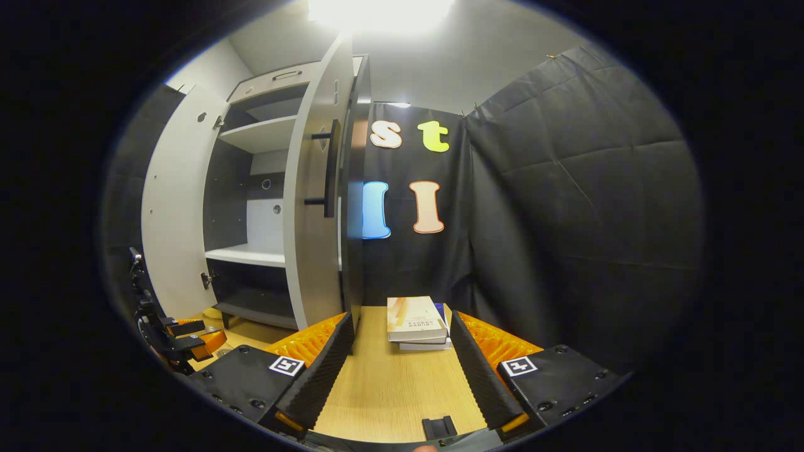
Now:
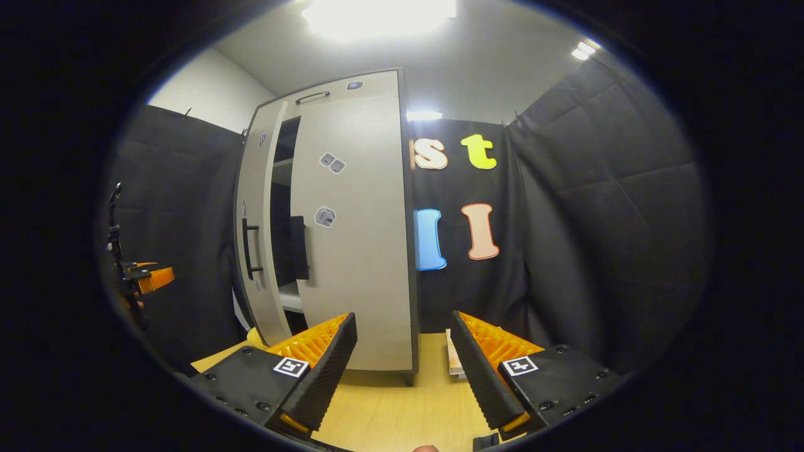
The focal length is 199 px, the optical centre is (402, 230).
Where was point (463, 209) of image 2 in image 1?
[411, 185]
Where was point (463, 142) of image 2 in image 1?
[420, 126]
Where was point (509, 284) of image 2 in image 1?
[454, 261]
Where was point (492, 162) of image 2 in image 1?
[445, 146]
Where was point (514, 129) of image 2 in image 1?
[471, 119]
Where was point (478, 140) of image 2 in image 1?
[434, 126]
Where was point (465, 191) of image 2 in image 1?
[415, 169]
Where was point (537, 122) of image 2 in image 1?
[492, 112]
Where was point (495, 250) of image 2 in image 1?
[440, 225]
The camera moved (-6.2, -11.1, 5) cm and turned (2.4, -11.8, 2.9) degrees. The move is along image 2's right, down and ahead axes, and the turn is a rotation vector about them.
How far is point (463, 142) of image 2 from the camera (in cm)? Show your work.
Match in image 1: (420, 126)
Lens distortion: too large to triangulate
Depth: about 100.8 cm
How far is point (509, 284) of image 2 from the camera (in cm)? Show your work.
Match in image 1: (454, 261)
Lens distortion: too large to triangulate
Depth: about 91.3 cm
